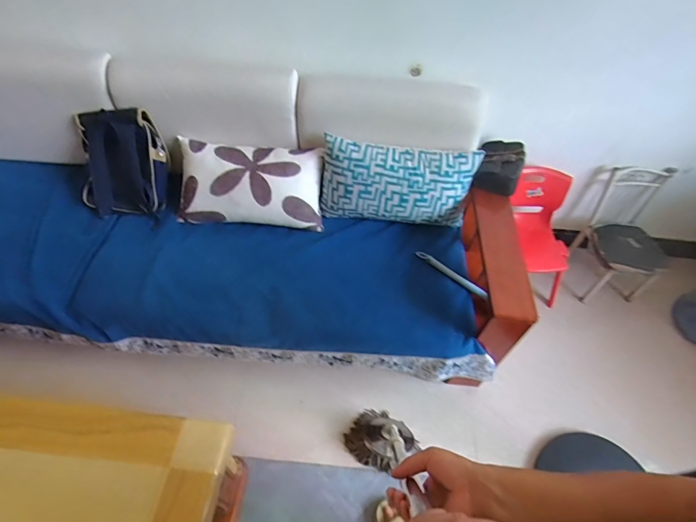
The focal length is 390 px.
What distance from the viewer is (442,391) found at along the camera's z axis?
133.8cm

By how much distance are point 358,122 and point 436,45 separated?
13.46 inches

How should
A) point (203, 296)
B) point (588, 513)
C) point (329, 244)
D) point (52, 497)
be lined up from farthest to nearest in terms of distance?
point (329, 244) → point (203, 296) → point (52, 497) → point (588, 513)

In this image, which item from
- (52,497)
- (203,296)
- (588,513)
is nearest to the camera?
(588,513)

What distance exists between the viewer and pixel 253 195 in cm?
123.3

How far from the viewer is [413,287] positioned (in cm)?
120.0

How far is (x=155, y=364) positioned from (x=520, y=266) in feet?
3.971

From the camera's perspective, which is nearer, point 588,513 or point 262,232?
point 588,513

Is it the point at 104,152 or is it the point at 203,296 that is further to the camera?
the point at 104,152

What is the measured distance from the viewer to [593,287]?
1.685 meters

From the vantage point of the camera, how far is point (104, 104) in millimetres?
1264

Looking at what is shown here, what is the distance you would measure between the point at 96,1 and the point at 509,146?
1.303 meters

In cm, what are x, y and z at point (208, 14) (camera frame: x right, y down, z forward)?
(-41.2, -72.9, 114.7)

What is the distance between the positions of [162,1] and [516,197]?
138.1 centimetres

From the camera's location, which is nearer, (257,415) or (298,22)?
(298,22)

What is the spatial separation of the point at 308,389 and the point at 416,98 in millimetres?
1033

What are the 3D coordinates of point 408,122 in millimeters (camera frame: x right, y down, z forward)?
(208, -476, 1332)

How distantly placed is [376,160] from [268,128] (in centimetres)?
41.6

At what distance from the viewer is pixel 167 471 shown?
783mm

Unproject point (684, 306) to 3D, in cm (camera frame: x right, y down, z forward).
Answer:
(137.6, 18.6, 158.9)

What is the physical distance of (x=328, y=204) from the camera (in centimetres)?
130.5

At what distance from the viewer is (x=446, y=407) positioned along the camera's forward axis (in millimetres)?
1310

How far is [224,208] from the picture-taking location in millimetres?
1253
